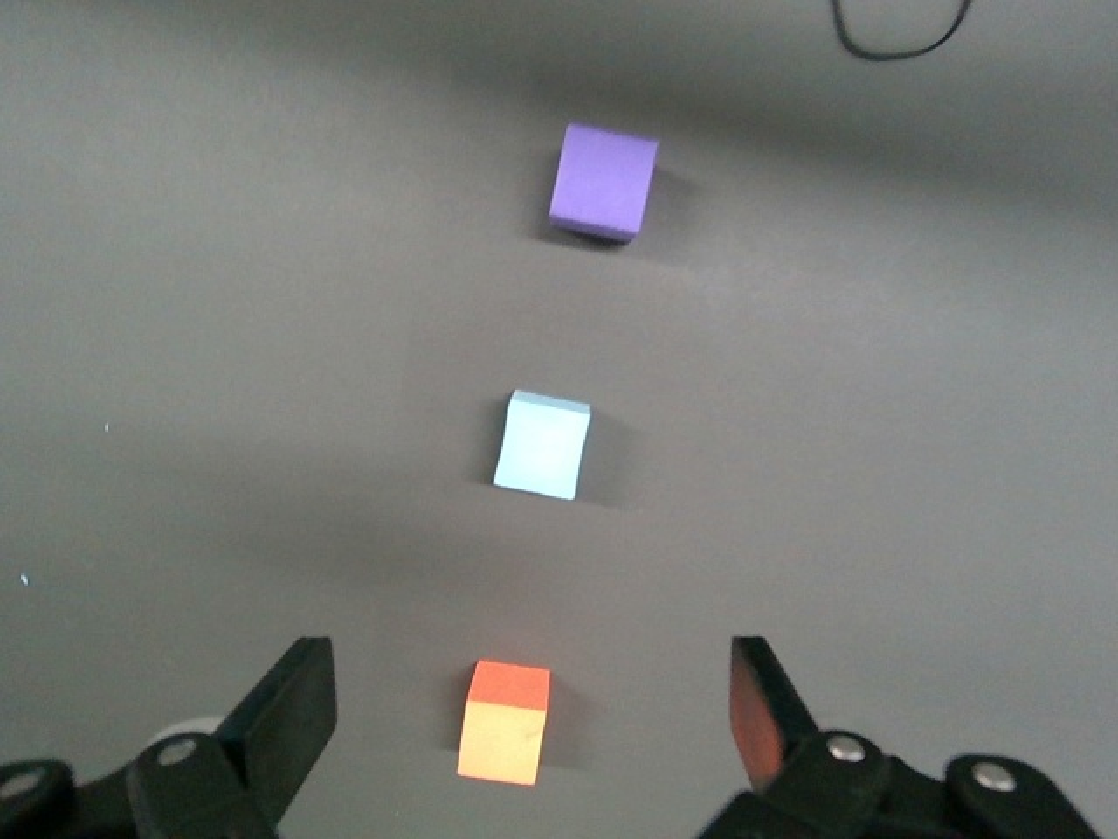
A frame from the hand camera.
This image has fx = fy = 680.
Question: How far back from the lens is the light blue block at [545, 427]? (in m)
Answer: ~0.471 m

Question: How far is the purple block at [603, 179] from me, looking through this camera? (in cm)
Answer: ~44.9 cm

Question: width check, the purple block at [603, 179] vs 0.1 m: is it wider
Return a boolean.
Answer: False

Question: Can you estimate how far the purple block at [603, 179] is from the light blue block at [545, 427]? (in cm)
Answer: ~17.1 cm

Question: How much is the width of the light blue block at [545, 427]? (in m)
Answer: ~0.055 m

